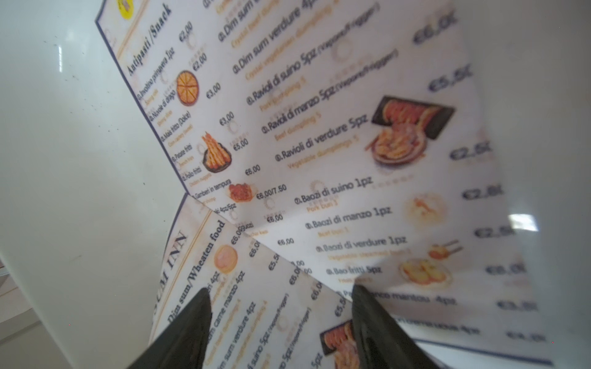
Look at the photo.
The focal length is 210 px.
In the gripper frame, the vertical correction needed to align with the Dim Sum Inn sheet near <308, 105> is 0.078 meters up.
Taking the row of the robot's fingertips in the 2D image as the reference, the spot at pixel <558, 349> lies below it.
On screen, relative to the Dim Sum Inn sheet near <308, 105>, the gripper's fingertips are lower.
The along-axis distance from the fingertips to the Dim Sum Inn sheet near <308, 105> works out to 0.015 meters.
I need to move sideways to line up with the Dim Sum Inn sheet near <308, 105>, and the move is 0.008 meters to the right.
